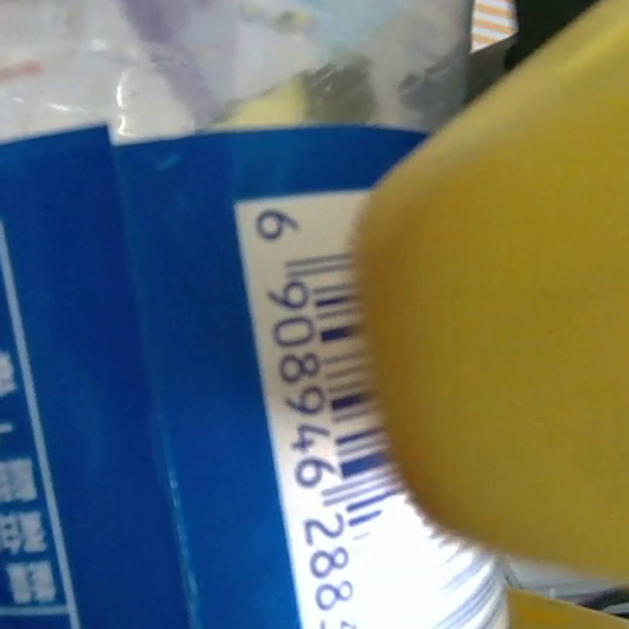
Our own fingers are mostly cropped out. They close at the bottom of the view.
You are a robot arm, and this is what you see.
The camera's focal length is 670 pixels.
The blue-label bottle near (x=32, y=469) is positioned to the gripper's left.
